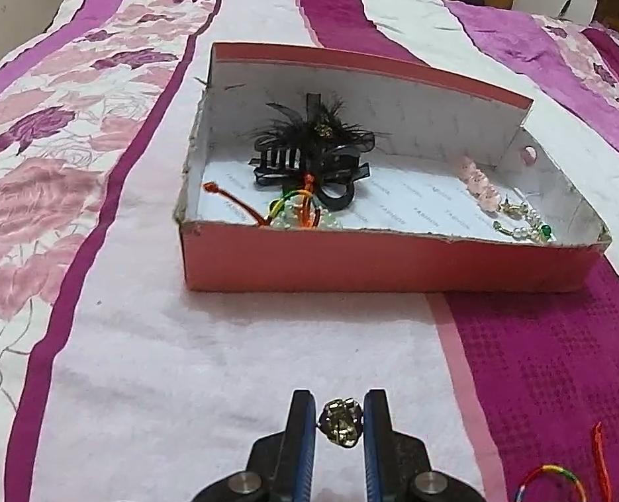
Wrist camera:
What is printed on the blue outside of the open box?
The outside of the open box is red or pinkish-red, not blue, and no print is visible on it.
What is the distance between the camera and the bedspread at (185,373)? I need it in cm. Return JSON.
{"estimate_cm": 17.1}
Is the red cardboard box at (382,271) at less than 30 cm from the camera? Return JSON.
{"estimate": true}
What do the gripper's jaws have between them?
A small, shiny gold-and-dark ornament is between the jaws.
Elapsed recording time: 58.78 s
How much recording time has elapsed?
58.78 s
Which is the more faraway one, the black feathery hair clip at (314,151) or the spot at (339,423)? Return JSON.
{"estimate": "black feathery hair clip"}
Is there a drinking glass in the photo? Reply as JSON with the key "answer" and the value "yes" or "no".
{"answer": "no"}
